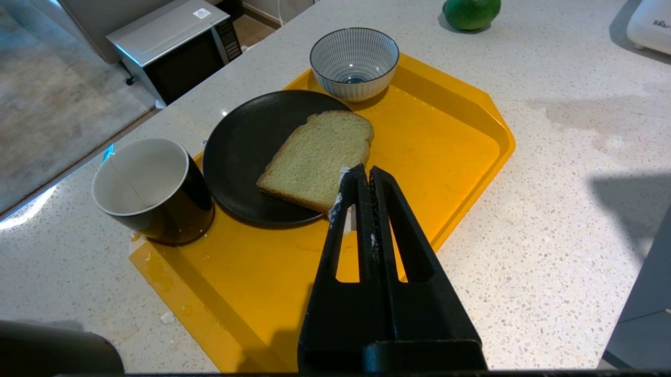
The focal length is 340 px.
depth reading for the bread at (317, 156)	38.5 cm
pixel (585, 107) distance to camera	44.6 cm
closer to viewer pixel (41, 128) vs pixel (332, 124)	Pixel (332, 124)
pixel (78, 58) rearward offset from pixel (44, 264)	159.8 cm
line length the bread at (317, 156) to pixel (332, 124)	5.4 cm
